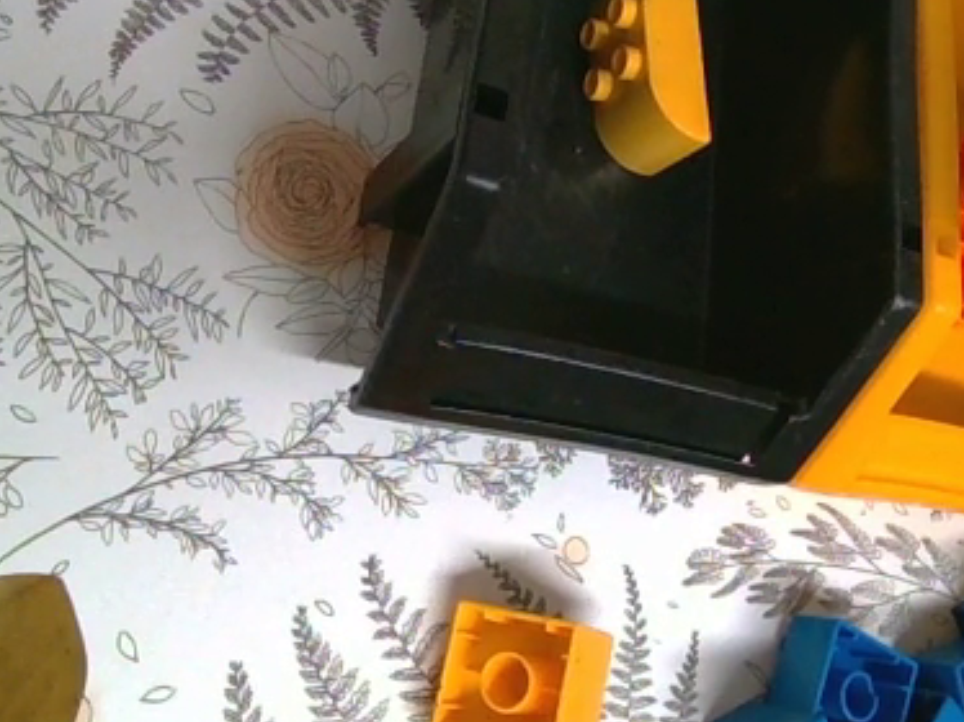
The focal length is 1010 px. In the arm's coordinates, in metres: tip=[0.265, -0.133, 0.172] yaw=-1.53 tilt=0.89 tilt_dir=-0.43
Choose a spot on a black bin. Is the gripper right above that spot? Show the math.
Black bin: at (759, 246)
Spot straight below the gripper: (234, 592)
Gap right in the picture ≈ 0.133 m
Gap up in the picture ≈ 0.092 m
Picture right, in the arm's axes = (cos(yaw), sin(yaw)) = (cos(-1.53), sin(-1.53)) = (0.041, -0.999)
Picture up, in the arm's axes = (-sin(yaw), cos(yaw)) = (0.999, 0.041)
Move = gap right × picture right + gap up × picture up = 0.133 × (0.041, -0.999) + 0.092 × (0.999, 0.041) = (0.097, -0.129) m
Goal = tip + move = (0.265, -0.133) + (0.097, -0.129) = (0.362, -0.262) m
Length of the move = √(0.097² + (-0.129)²) = 0.161 m
Lined up (within 0.02 m)? 0.161 ≥ 0.02, so no
